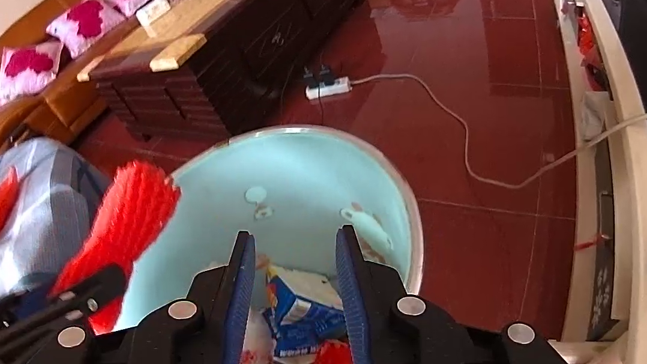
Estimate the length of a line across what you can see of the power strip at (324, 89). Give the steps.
True span ≈ 16.8 cm
Edge pixels: (306, 94), (349, 83)
Apparent span = √((349 − 306)² + (94 − 83)²) = 44 px
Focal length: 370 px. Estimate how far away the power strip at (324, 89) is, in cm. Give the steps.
Depth = focal length × true span / apparent span = 370 × 16.8 / 44 = 141.3 cm
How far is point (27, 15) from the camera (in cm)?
212.8
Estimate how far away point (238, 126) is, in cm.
125.1
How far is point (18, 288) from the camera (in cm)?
23.3
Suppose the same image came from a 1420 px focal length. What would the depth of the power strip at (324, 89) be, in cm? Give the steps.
Depth = focal length × true span / apparent span = 1420 × 16.8 / 44 = 542.2 cm
